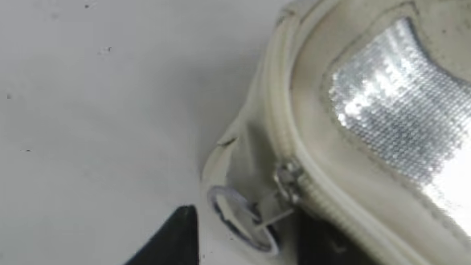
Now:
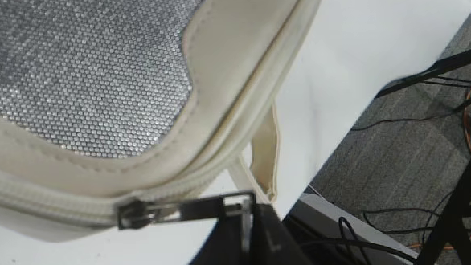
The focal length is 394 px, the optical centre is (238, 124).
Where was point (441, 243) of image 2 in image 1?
out of view
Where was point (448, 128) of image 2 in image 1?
out of view
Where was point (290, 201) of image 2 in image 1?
out of view
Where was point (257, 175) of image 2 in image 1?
out of view
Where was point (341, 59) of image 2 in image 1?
out of view
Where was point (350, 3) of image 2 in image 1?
out of view
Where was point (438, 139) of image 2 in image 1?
out of view
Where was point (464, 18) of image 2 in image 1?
out of view
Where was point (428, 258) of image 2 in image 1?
out of view
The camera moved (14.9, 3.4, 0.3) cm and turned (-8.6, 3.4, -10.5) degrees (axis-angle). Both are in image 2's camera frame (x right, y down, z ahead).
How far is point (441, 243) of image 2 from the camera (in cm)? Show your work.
Same point in image 1: out of view, so can't triangulate
Depth by eye ~ 42.9 cm
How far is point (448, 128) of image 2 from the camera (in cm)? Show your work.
Same point in image 1: out of view, so can't triangulate
Depth by eye ~ 145.5 cm
